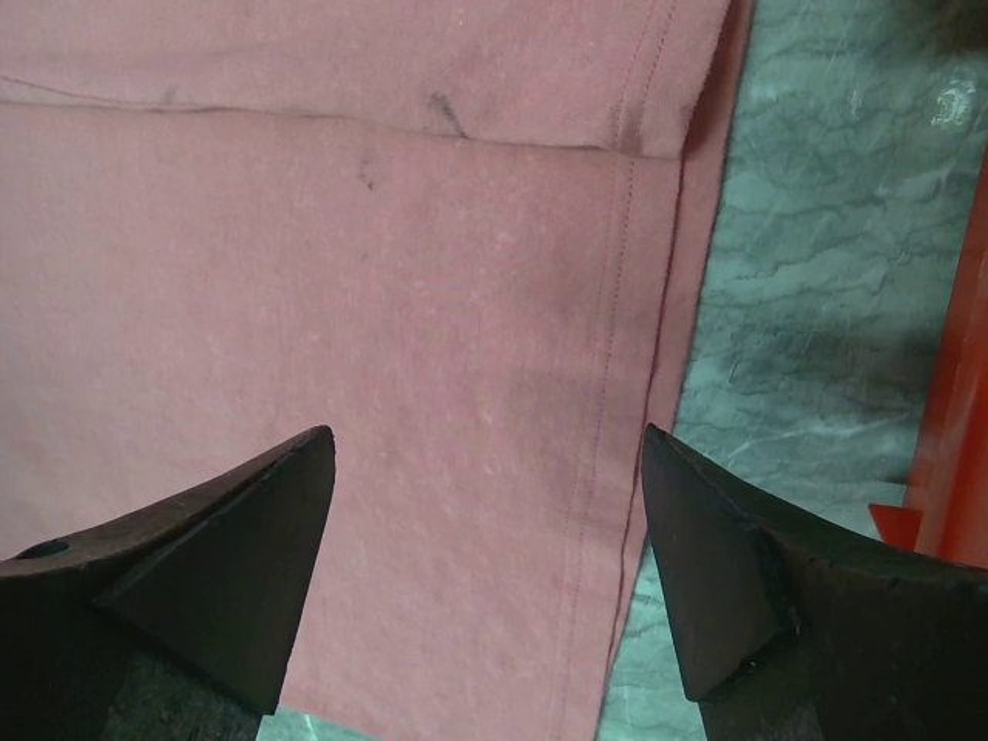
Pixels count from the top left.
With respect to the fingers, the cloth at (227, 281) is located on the left.
